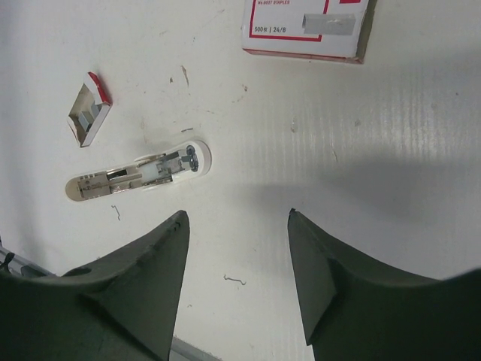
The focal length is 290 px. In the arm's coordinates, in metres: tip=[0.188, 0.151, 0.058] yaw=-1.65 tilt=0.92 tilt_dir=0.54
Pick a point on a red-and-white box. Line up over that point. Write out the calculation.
Red-and-white box: pixel (279, 16)
Spot straight below the gripper: (282, 200)
Error right in the picture ≈ 0.004 m
Error up in the picture ≈ 0.102 m
Picture right, in the arm's axes = (cos(yaw), sin(yaw)) = (cos(-1.65), sin(-1.65)) = (-0.079, -0.997)
Picture up, in the arm's axes = (-sin(yaw), cos(yaw)) = (0.997, -0.079)
Move = error right × picture right + error up × picture up = 0.004 × (-0.079, -0.997) + 0.102 × (0.997, -0.079) = (0.101, -0.012) m
New position = tip + move = (0.188, 0.151) + (0.101, -0.012) = (0.289, 0.139) m
Distance to move = √(0.101² + (-0.012)²) = 0.102 m
Already lined up (within 0.02 m)? 0.102 ≥ 0.02, so no
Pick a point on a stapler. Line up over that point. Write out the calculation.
Stapler: pixel (139, 171)
Spot straight below the gripper: (282, 200)
Error right in the picture ≈ -0.116 m
Error up in the picture ≈ 0.011 m
Picture right, in the arm's axes = (cos(yaw), sin(yaw)) = (cos(-1.65), sin(-1.65)) = (-0.079, -0.997)
Picture up, in the arm's axes = (-sin(yaw), cos(yaw)) = (0.997, -0.079)
Move = error right × picture right + error up × picture up = -0.116 × (-0.079, -0.997) + 0.011 × (0.997, -0.079) = (0.020, 0.115) m
New position = tip + move = (0.188, 0.151) + (0.020, 0.115) = (0.208, 0.266) m
Distance to move = √(0.020² + 0.115²) = 0.117 m
Already lined up (within 0.02 m)? 0.117 ≥ 0.02, so no
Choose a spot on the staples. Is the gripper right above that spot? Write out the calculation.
Staples: pixel (88, 108)
Spot straight below the gripper: (282, 200)
Error right in the picture ≈ -0.222 m
Error up in the picture ≈ 0.065 m
Picture right, in the arm's axes = (cos(yaw), sin(yaw)) = (cos(-1.65), sin(-1.65)) = (-0.079, -0.997)
Picture up, in the arm's axes = (-sin(yaw), cos(yaw)) = (0.997, -0.079)
Move = error right × picture right + error up × picture up = -0.222 × (-0.079, -0.997) + 0.065 × (0.997, -0.079) = (0.082, 0.216) m
New position = tip + move = (0.188, 0.151) + (0.082, 0.216) = (0.270, 0.367) m
Distance to move = √(0.082² + 0.216²) = 0.231 m
Lined up (within 0.02 m)? 0.231 ≥ 0.02, so no
